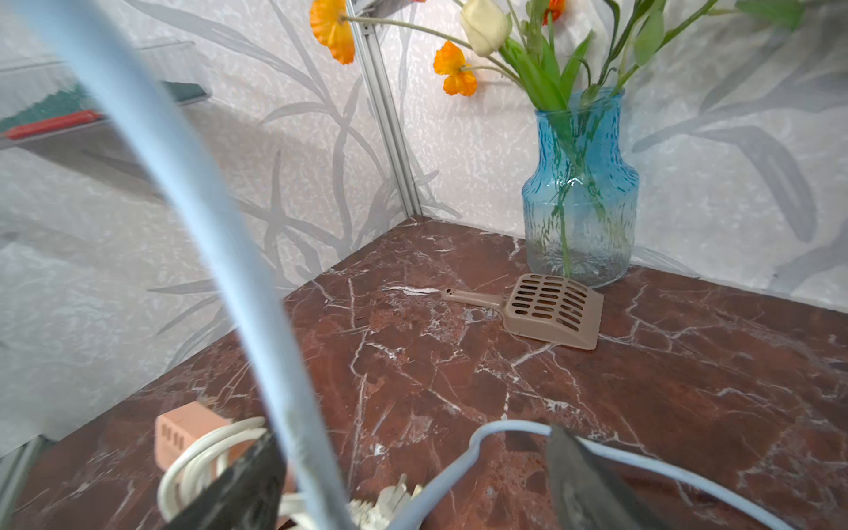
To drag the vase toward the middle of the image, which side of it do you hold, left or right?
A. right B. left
B
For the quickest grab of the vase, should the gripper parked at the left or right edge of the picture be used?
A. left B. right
B
